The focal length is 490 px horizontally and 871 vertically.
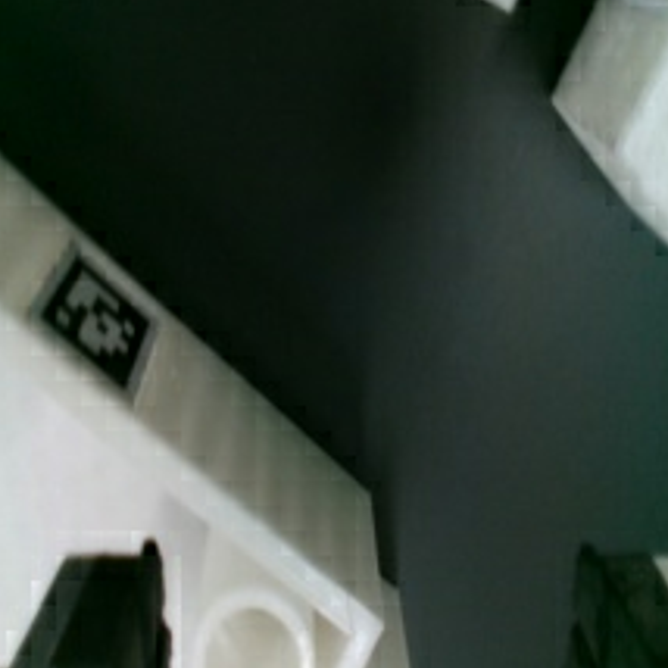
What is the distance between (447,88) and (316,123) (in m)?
0.034

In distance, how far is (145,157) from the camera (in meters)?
0.127

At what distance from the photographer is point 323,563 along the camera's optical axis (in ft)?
0.430

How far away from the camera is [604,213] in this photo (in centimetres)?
13.8

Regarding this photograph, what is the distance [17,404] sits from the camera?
0.464 ft

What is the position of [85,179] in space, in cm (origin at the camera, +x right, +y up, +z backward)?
(-6.4, 2.2, -12.8)

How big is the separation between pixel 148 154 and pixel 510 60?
0.307 feet

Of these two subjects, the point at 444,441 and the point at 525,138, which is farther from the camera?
the point at 444,441

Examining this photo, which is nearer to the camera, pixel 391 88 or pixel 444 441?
pixel 391 88

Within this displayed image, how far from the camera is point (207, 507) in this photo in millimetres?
122

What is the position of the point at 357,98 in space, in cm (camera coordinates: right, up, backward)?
(0.6, 3.4, -12.6)

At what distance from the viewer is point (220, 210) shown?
132 mm

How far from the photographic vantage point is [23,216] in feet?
0.401

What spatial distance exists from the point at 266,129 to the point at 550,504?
0.113m

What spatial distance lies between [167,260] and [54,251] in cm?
2.7

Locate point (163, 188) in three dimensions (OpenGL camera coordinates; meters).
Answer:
(-0.045, 0.021, -0.130)

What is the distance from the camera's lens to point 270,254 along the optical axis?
0.445 feet

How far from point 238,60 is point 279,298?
0.037 m

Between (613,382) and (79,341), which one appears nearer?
(79,341)

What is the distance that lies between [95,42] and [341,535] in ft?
0.315

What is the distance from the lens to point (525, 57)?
126 mm
